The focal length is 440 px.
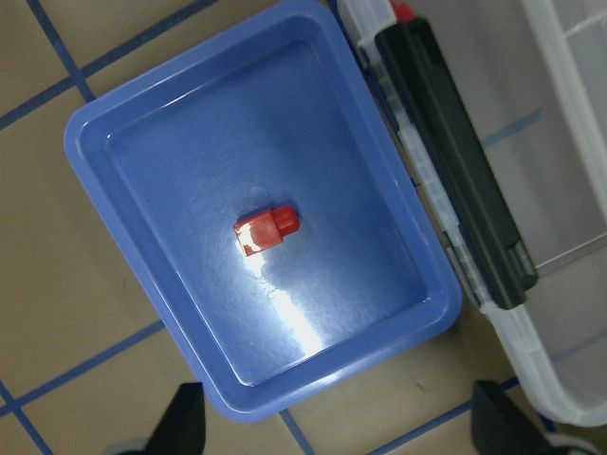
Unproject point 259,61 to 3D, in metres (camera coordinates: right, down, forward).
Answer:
(-0.044, -0.152, 0.402)

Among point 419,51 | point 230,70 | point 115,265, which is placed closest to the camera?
point 419,51

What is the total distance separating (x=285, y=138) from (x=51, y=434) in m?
0.39

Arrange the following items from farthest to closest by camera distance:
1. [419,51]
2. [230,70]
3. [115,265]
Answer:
[115,265] > [230,70] > [419,51]

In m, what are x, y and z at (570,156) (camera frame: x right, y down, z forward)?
(0.255, -0.068, 0.425)

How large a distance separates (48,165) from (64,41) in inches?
4.49

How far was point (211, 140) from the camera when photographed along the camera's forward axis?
413 millimetres

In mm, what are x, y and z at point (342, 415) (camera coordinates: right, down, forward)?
(37, 199, 463)

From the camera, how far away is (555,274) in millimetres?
445

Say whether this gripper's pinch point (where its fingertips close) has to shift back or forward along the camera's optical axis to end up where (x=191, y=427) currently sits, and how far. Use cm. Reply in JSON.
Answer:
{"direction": "back", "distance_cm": 3.1}

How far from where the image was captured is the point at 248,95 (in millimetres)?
407

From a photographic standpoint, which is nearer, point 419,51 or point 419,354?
point 419,51

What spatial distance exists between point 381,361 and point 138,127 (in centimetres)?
32.1

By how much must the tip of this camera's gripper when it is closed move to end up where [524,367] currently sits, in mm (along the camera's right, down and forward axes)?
(128, 32, 121)

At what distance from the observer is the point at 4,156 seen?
1.343 ft

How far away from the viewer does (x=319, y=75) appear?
40.7cm

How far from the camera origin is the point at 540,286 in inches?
17.60

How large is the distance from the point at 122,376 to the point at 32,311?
11.0 cm

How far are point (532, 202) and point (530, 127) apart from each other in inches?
2.85

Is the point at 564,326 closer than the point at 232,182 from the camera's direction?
No

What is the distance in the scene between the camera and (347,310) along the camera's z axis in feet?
1.46

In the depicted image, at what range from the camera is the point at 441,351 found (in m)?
0.46

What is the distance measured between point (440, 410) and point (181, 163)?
1.210ft

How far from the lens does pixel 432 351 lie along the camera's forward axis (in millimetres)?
455

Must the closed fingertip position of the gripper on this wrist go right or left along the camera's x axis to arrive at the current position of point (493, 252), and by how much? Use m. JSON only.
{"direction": "right", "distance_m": 0.099}

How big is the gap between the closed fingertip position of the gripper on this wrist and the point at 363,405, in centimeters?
33.1
